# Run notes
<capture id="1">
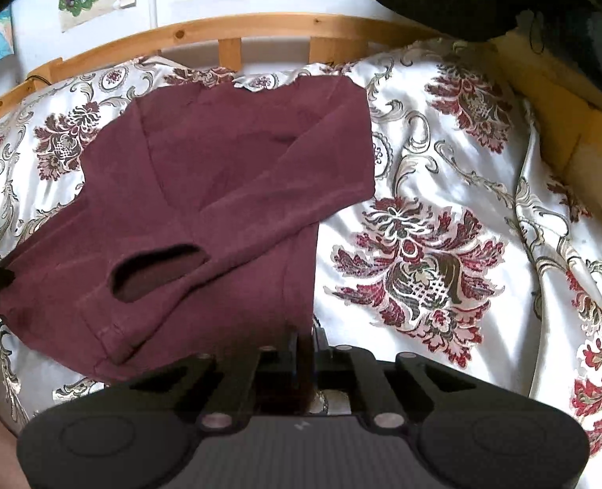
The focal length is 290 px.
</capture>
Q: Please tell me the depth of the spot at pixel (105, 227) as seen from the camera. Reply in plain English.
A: The distance between the lens and the spot at pixel (105, 227) is 10.2 in.
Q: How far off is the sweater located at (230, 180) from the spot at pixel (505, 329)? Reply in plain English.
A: The distance separating the spot at pixel (505, 329) and the sweater located at (230, 180) is roughly 12.2 in.
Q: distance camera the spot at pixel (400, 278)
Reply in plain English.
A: From the viewpoint of this photo, the spot at pixel (400, 278) is 9.4 in away.
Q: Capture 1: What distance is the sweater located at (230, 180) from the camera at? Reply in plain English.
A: From where the picture was taken, the sweater located at (230, 180) is about 12.9 in away.
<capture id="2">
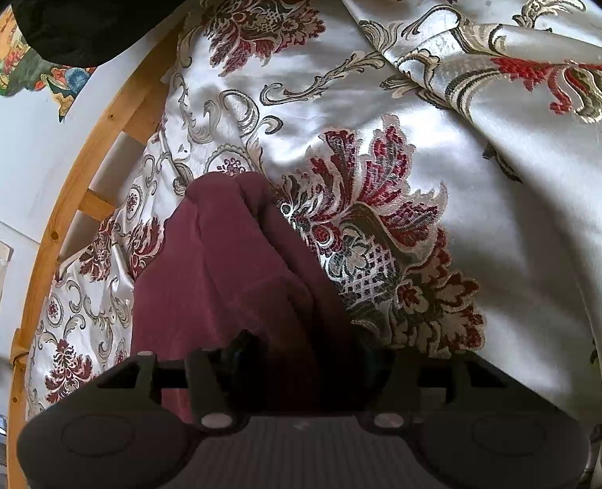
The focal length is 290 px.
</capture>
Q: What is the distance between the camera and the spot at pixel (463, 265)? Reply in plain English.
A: In camera coordinates, the spot at pixel (463, 265) has a depth of 4.5 in.
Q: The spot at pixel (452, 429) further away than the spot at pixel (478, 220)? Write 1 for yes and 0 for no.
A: 0
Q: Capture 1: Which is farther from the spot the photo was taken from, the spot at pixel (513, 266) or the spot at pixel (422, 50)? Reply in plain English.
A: Of the spot at pixel (513, 266) and the spot at pixel (422, 50), the one sitting further away is the spot at pixel (422, 50).
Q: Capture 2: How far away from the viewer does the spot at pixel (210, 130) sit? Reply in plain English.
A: The image puts the spot at pixel (210, 130) at a depth of 12.5 in.
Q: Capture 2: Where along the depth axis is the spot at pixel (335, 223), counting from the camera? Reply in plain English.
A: The estimated depth of the spot at pixel (335, 223) from the camera is 7.3 in.
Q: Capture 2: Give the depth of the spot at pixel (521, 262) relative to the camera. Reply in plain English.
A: Seen from the camera, the spot at pixel (521, 262) lies at a depth of 3.5 in.
